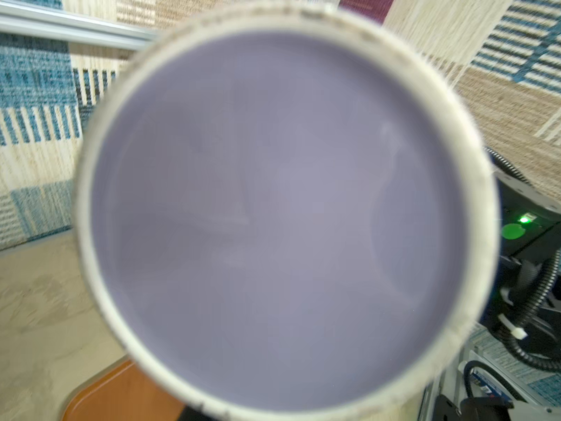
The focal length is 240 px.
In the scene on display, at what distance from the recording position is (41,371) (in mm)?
315

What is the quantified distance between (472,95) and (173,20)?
0.614 meters

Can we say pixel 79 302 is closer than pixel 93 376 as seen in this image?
No

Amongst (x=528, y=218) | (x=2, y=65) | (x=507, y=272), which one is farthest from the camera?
(x=2, y=65)

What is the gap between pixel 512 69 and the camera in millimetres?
480

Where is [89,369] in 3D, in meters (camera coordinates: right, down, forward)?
(-0.295, 0.229, 0.339)

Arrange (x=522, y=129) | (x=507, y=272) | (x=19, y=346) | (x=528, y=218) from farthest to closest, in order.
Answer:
(x=522, y=129) > (x=19, y=346) > (x=507, y=272) > (x=528, y=218)

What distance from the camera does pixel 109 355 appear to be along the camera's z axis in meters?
0.360

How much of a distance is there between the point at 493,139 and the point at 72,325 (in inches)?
33.52

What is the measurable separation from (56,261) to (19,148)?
0.677 ft

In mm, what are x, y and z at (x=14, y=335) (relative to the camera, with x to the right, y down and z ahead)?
(-415, 184, 328)

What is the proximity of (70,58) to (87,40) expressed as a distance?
0.066 m

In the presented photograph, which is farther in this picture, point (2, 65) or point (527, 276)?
point (2, 65)

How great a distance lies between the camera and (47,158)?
39.8cm

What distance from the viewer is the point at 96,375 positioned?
1.105 feet

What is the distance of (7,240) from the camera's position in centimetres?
41.3

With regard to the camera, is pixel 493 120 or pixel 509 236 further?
pixel 493 120

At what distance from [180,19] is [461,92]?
59.2 centimetres

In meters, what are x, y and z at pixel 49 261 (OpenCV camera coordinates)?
(-0.454, 0.094, 0.418)

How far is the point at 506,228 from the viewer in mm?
235

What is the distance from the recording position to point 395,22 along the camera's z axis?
55.8cm

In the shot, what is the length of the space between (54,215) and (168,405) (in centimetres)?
42.9

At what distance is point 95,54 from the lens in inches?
14.52
